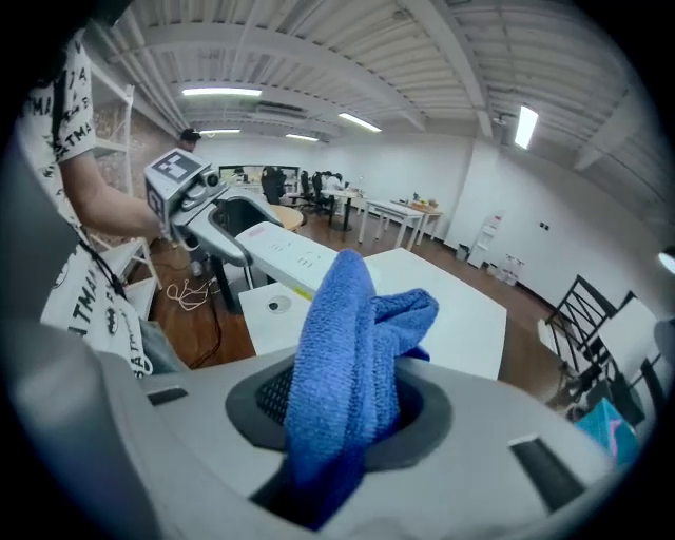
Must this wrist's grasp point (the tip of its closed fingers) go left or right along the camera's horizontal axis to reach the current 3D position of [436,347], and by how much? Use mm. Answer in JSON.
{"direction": "right", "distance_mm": 243}

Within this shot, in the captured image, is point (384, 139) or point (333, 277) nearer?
point (333, 277)

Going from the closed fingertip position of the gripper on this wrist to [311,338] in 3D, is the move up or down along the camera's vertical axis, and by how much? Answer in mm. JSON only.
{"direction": "up", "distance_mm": 22}

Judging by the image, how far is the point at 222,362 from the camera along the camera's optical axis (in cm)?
95.0

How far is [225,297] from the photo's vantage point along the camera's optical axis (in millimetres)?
1333

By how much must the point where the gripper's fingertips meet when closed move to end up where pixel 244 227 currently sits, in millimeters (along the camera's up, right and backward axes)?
(119, -147, -125)

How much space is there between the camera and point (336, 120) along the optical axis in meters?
3.966

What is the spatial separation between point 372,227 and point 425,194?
1.543 m

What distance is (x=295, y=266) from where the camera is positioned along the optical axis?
14.5 cm

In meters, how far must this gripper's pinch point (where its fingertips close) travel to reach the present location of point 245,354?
1.340

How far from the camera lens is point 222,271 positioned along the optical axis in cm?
124.5

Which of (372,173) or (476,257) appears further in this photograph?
(372,173)

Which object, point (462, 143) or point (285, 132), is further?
point (285, 132)

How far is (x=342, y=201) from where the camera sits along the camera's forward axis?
14.015 feet

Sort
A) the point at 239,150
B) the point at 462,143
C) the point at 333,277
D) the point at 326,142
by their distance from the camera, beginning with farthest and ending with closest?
the point at 326,142 > the point at 239,150 > the point at 462,143 > the point at 333,277

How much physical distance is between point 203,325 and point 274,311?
1415 mm

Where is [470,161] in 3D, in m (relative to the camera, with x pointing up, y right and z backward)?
(2.141, 2.652, -2.288)

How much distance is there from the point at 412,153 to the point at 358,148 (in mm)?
1921

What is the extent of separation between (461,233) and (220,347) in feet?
13.963

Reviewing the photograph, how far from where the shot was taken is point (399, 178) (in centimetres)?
375.0

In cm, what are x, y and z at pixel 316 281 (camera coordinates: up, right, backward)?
(-1.1, -1.9, -13.4)

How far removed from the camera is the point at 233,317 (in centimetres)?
129.5

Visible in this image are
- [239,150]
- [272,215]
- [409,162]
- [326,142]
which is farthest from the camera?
[326,142]

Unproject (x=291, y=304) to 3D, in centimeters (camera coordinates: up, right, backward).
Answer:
(-9.7, -12.7, -40.6)

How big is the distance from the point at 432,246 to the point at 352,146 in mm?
4110

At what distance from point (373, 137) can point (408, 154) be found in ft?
4.387

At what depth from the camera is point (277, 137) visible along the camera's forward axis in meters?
4.560
